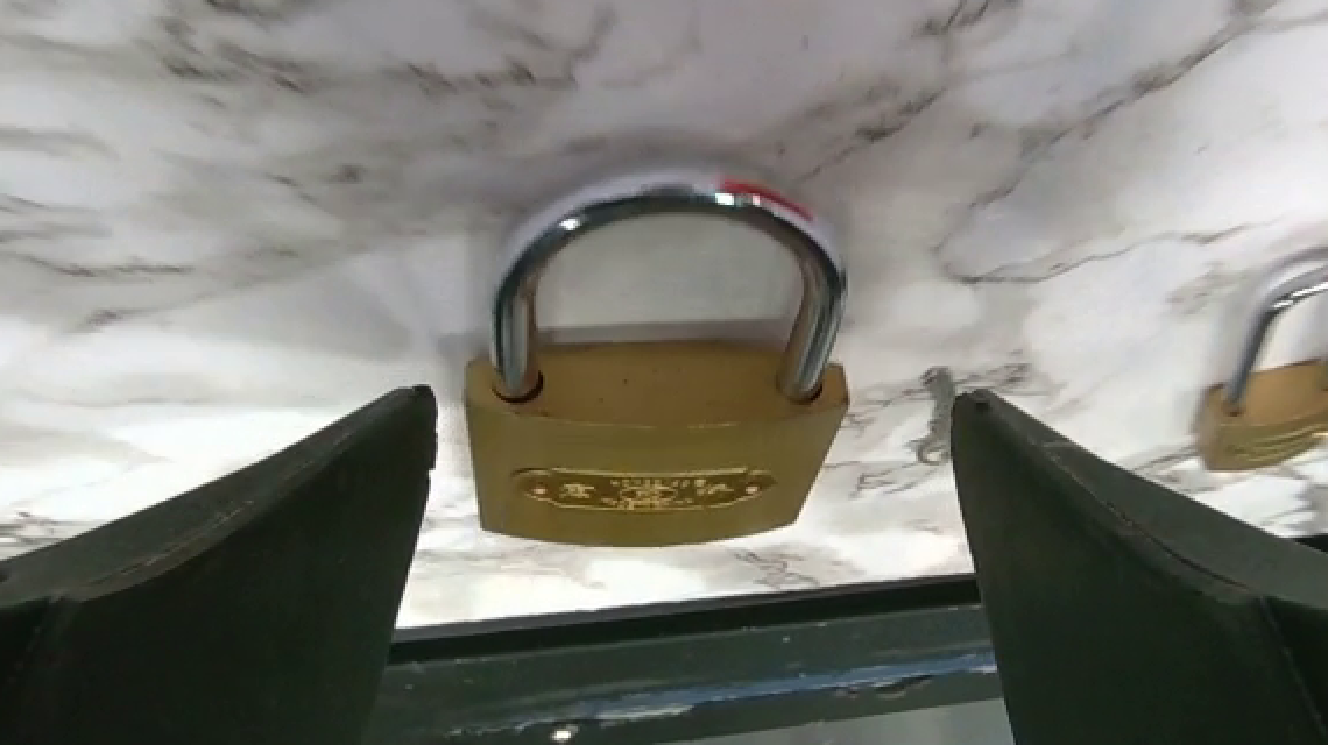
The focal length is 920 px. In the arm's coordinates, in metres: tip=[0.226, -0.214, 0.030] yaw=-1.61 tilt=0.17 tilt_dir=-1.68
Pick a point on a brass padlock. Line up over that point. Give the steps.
Brass padlock: at (1261, 417)
Where the gripper would land: (677, 321)
Gap right in the image ≈ 0.129 m
Gap up in the image ≈ -0.052 m
Image right, in the arm's axes = (cos(yaw), sin(yaw)) = (cos(-1.61), sin(-1.61)) = (-0.039, -0.999)
Image up, in the arm's axes = (-sin(yaw), cos(yaw)) = (0.999, -0.039)
Move = gap right · image right + gap up · image up = 0.129 · (-0.039, -0.999) + (-0.052) · (0.999, -0.039) = (-0.057, -0.127) m
Goal = tip + move = (0.226, -0.214) + (-0.057, -0.127) = (0.169, -0.341) m
Distance to move = √((-0.057)² + (-0.127)²) = 0.139 m
Already lined up (within 0.02 m)? 0.139 ≥ 0.02, so no
